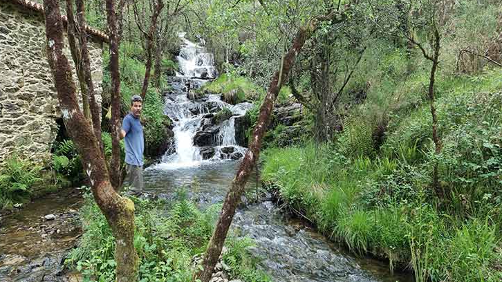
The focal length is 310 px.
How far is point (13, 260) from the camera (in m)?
4.102
